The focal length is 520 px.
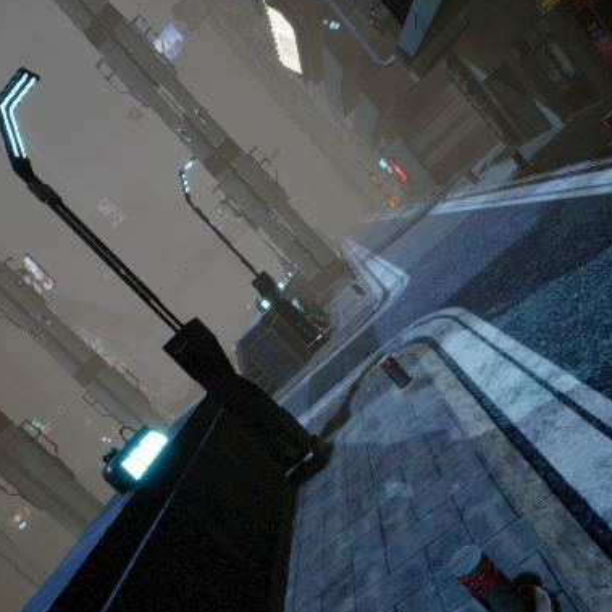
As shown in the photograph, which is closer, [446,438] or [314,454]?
[446,438]

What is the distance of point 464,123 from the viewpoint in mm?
29277

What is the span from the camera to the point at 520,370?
5789 mm

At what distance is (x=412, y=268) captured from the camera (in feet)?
52.2

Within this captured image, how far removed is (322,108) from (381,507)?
67099 mm

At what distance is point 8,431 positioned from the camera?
2238 centimetres

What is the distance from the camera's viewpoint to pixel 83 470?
6754 cm

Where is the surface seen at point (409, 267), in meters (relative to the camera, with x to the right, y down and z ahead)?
(3.24, -1.08, 16.53)

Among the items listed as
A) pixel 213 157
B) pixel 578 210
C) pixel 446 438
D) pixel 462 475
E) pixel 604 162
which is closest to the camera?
pixel 462 475

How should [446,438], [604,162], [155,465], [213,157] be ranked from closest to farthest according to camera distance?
[446,438]
[155,465]
[604,162]
[213,157]

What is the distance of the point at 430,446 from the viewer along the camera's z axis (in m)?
5.85

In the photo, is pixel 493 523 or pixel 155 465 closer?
pixel 493 523

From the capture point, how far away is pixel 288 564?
236 inches

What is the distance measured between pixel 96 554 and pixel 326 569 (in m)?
2.37

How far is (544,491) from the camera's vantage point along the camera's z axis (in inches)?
152

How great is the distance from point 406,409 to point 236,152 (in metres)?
26.0

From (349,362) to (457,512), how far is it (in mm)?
7762

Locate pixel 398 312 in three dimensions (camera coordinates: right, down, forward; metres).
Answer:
(2.24, 0.25, 12.65)

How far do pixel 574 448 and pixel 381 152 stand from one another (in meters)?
46.1

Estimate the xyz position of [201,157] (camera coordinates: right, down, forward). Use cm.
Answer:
(-597, -815, 3092)

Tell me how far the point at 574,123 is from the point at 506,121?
15.9 ft

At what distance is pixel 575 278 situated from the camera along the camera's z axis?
6751 mm

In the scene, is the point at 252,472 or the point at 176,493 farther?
the point at 252,472
